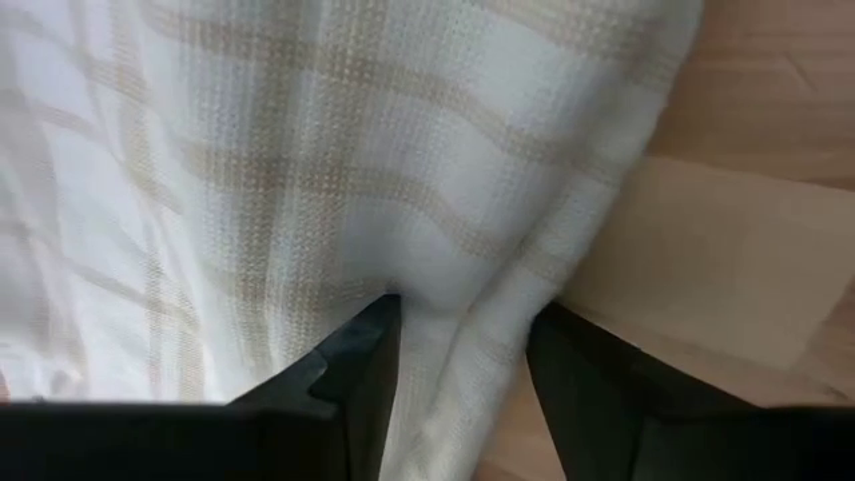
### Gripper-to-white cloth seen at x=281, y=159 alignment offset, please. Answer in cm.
4.1 to the left, 3.9 up

